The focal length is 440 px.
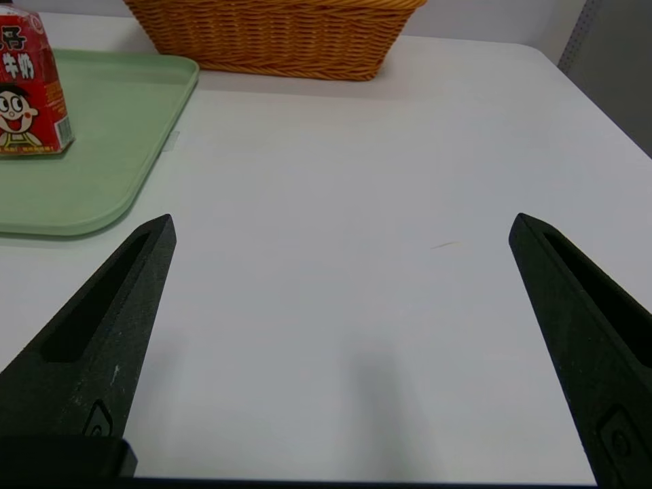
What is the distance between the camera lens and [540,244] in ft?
0.348

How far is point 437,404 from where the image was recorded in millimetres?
199

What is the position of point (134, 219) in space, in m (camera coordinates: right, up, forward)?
(-0.120, 0.016, 0.269)

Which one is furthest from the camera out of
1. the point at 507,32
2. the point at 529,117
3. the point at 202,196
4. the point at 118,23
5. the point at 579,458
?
the point at 507,32

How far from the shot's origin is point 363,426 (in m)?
0.187

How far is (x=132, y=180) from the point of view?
0.967ft

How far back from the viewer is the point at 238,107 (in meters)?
0.391

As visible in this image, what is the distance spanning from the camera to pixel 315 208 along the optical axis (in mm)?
293

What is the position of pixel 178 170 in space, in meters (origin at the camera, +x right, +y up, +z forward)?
(-0.106, 0.054, 0.313)

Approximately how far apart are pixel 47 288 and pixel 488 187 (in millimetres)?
293

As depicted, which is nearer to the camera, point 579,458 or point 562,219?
point 579,458

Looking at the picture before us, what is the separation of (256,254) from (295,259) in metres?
0.023

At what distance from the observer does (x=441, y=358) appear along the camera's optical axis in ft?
0.710

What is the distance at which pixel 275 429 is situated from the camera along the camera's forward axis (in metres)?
0.183

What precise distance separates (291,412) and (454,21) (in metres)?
0.556

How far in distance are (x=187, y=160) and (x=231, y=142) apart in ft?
0.134

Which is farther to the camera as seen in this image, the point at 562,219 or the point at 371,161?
the point at 371,161

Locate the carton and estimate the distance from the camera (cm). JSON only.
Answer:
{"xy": [11, 79], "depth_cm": 27.3}
